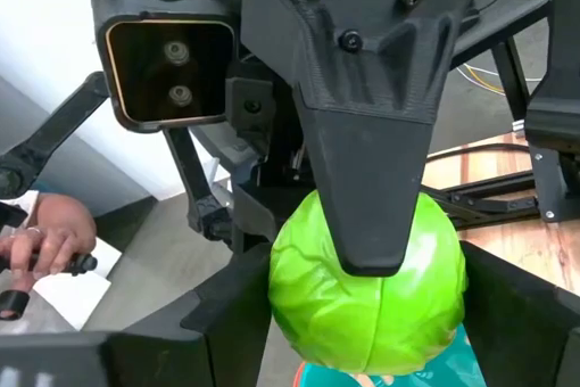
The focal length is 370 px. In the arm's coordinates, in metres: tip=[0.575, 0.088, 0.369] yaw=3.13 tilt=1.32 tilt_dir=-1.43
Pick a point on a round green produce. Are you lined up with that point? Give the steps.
Round green produce: pixel (364, 324)
Spot straight below the gripper: (367, 258)
Offset right in the picture ≈ 0.001 m
Offset up in the picture ≈ -0.028 m
Picture right, in the arm's axes = (cos(yaw), sin(yaw)) = (cos(3.13), sin(3.13)) = (-1.000, 0.012)
Picture up, in the arm's axes = (-sin(yaw), cos(yaw)) = (-0.012, -1.000)
Move = offset right × picture right + offset up × picture up = 0.001 × (-1.000, 0.012) + (-0.028) × (-0.012, -1.000) = (-0.001, 0.028) m
Target = tip + move = (0.575, 0.088) + (-0.001, 0.028) = (0.574, 0.116) m
Distance to move = √((-0.001)² + 0.028²) = 0.028 m
Lined up (within 0.02 m)? 0.028 ≥ 0.02, so no
